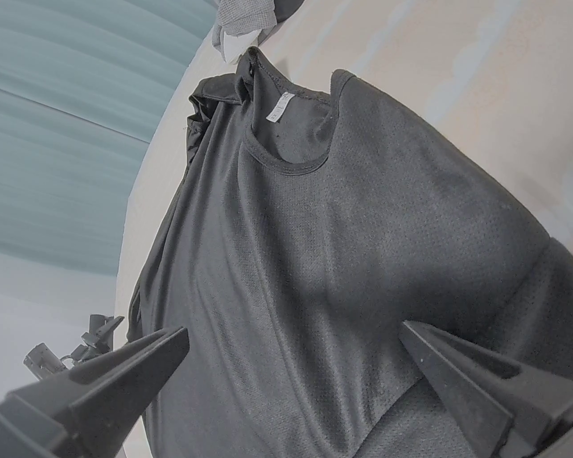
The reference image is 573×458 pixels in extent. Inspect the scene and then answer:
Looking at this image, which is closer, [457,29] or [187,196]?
[457,29]

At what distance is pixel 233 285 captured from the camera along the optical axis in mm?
190

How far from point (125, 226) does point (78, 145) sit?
0.811 metres

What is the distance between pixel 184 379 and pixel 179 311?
8.3 centimetres

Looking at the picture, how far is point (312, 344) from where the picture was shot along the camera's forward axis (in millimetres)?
118

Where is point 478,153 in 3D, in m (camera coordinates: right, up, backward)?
(0.083, 0.031, -0.079)

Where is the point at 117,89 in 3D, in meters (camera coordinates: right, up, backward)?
(-1.054, 0.846, -1.085)

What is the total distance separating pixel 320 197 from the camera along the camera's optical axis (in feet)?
0.457

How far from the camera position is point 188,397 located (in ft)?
0.696

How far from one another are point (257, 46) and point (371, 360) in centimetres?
38.8

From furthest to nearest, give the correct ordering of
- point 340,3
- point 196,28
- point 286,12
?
point 196,28, point 286,12, point 340,3

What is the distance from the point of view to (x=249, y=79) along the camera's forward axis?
0.677ft

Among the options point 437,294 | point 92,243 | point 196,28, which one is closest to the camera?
point 437,294

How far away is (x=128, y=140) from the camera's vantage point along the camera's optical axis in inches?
52.69

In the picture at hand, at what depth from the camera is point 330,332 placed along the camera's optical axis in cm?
11.3

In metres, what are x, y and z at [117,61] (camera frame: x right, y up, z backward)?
(-1.010, 0.974, -0.967)

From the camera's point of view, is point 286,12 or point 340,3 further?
point 286,12

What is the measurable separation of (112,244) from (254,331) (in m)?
2.373

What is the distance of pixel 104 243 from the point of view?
183.7cm

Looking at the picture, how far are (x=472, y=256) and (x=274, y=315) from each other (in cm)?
10.6

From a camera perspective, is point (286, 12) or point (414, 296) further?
point (286, 12)

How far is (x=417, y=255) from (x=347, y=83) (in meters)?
0.101

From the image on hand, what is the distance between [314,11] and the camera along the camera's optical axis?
0.660ft
